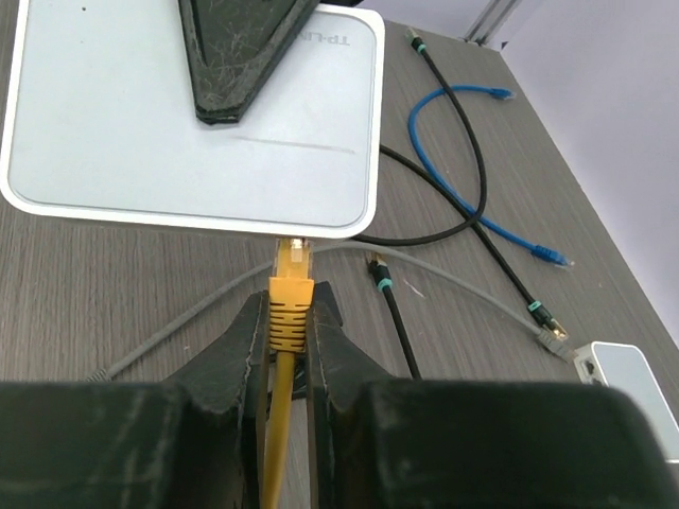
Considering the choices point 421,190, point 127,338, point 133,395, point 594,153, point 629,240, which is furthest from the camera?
point 594,153

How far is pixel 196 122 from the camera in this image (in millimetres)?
125

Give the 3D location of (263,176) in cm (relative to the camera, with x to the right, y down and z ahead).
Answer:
(-2.2, -2.2, 12.8)

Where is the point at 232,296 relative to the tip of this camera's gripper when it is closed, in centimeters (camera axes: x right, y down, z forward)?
(-6.1, 1.3, 18.0)

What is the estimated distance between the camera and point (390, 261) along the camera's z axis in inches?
16.32

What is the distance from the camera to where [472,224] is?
487 millimetres

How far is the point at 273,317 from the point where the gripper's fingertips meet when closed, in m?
0.015

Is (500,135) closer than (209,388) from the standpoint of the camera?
No

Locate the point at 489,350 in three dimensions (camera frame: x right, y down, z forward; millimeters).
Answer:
(129, 83, 409)

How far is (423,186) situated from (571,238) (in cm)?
20.1

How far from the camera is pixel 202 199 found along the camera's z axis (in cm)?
12.5

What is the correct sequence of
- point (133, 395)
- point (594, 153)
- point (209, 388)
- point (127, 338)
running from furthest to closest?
point (594, 153) → point (127, 338) → point (209, 388) → point (133, 395)

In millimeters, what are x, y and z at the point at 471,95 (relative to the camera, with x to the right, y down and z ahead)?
(178, -216, 642)

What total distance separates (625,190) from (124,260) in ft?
1.951

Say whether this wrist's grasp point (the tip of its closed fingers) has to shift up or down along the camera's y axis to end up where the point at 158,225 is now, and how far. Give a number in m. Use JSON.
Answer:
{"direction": "up", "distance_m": 0.026}

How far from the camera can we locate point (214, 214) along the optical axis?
0.413 feet

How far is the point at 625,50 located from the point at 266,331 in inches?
26.94

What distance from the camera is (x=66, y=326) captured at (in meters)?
0.267

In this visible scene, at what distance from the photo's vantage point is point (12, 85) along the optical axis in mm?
115

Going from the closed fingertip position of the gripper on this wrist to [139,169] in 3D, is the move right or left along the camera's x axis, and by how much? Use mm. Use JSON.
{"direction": "left", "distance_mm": 38}

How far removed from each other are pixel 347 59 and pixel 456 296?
32.5 centimetres

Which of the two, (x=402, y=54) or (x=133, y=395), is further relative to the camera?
(x=402, y=54)

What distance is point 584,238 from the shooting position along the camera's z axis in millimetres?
572

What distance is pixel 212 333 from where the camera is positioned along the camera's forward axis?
12.09 inches

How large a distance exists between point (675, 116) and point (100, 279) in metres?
0.632

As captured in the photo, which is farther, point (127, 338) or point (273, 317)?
point (127, 338)

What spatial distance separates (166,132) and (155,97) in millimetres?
10
